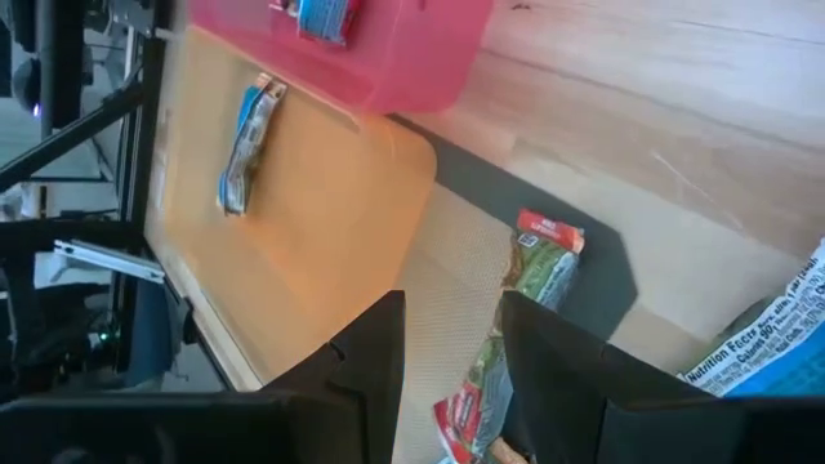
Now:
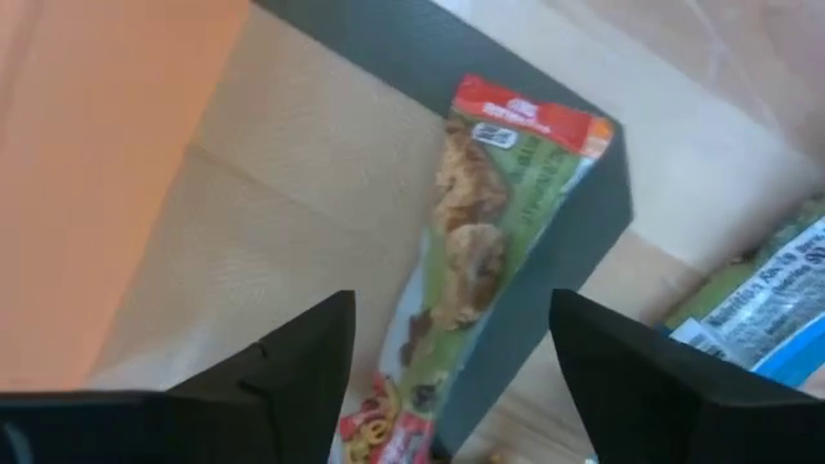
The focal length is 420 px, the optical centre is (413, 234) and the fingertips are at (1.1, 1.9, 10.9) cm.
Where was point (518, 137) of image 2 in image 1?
[538, 241]
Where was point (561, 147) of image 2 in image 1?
[558, 246]
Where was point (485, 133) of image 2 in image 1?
[523, 239]
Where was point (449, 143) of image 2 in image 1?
[510, 244]
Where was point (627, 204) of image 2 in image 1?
[630, 282]
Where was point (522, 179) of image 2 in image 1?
[530, 263]
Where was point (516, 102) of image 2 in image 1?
[545, 221]
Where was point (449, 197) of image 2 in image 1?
[502, 272]
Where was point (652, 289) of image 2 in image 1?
[665, 350]
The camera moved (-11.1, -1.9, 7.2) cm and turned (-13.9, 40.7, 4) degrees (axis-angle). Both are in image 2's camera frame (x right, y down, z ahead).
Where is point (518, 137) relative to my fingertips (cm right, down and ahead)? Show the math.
Same point in image 1: (538, 241)
Lens distortion: small
Without the rotation = (538, 241) rotated by (13.9, -40.7, -4) degrees = (219, 132)
Disparity in x = 219 - 518 = -299 px
Pixels from centre = 219 - 413 = -194 px
Depth = (focal length * move right - pixels from centre * move ahead) / disparity = (420 * (-11.1) - (-194) * 7.2) / (-299) = (-4662 - (-1396.8)) / (-299) = -3265.2 / (-299) = 10.9 cm
Right of the camera = (x - centre x) * depth / focal length = (518 - 413) * 10.9 / 420 = 2.7 cm
Down from the camera = (y - centre y) * depth / focal length = (137 - 234) * 10.9 / 420 = -2.5 cm
From the fingertips = (right, down, depth) - fingertips = (2.7, -2.5, 10.9) - (1.1, 1.9, 10.9) = (1.6, -4.4, 0.0) cm
Between the fingers? no
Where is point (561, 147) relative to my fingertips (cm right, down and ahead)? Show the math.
Same point in image 1: (558, 246)
Lens distortion: small
Without the rotation = (558, 246) rotated by (13.9, -40.7, -4) degrees = (241, 138)
Disparity in x = 241 - 561 = -320 px
Pixels from centre = 241 - 413 = -172 px
Depth = (focal length * move right - pixels from centre * move ahead) / disparity = (420 * (-11.1) - (-172) * 7.2) / (-320) = (-4662 - (-1238.4)) / (-320) = -3423.6 / (-320) = 10.7 cm
Right of the camera = (x - centre x) * depth / focal length = (561 - 413) * 10.7 / 420 = 3.8 cm
Down from the camera = (y - centre y) * depth / focal length = (147 - 234) * 10.7 / 420 = -2.2 cm
From the fingertips = (right, down, depth) - fingertips = (3.8, -2.2, 10.7) - (1.1, 1.9, 10.9) = (2.7, -4.1, -0.2) cm
Between the fingers? no
